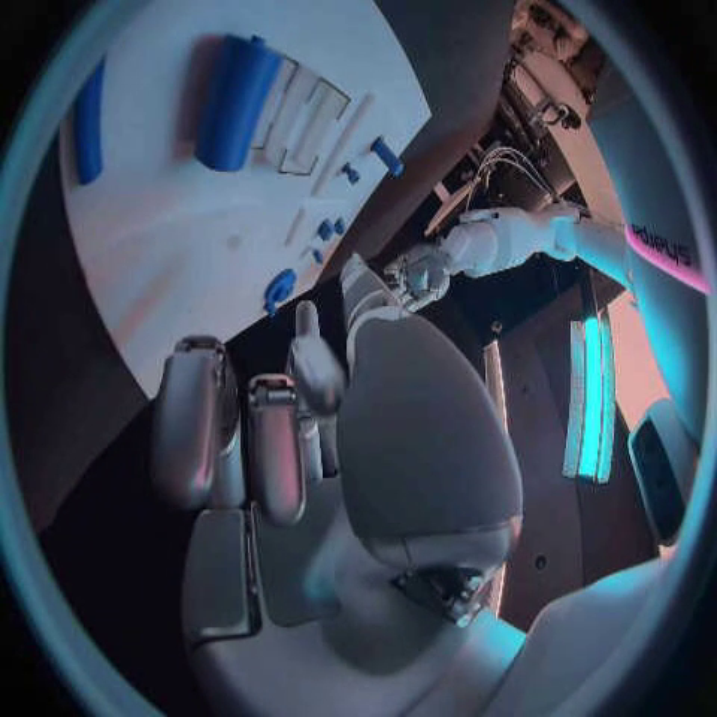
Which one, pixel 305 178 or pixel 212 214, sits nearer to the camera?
pixel 212 214

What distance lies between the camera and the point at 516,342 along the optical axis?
7.132 ft

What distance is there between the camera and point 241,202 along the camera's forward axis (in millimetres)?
138

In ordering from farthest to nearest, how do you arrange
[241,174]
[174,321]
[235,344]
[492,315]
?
[492,315] > [235,344] > [174,321] > [241,174]

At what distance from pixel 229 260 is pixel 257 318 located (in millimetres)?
185

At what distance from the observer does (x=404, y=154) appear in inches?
10.65

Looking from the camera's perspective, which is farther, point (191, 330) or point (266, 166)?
point (191, 330)

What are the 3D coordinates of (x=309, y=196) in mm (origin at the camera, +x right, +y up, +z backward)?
(-52, 152, -205)

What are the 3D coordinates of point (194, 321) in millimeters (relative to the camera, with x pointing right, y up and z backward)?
(-188, 33, -192)

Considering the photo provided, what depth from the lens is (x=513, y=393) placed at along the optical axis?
1884 mm

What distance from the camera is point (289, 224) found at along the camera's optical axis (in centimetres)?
22.0

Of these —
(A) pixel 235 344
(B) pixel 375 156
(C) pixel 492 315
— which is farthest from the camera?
(C) pixel 492 315

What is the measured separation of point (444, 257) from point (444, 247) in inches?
0.67

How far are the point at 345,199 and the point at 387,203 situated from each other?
0.212 m

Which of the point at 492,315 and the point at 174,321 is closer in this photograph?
the point at 174,321

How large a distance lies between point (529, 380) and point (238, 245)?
2611 millimetres

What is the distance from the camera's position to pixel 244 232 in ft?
0.550

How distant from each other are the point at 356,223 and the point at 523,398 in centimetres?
234.2

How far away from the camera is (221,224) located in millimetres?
137

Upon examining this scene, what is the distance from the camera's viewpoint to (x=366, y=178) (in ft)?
0.846

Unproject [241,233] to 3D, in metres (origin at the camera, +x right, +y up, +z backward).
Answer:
(-0.111, 0.098, -0.166)

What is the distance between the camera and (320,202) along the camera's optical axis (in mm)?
224

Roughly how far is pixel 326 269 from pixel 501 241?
15.58 inches
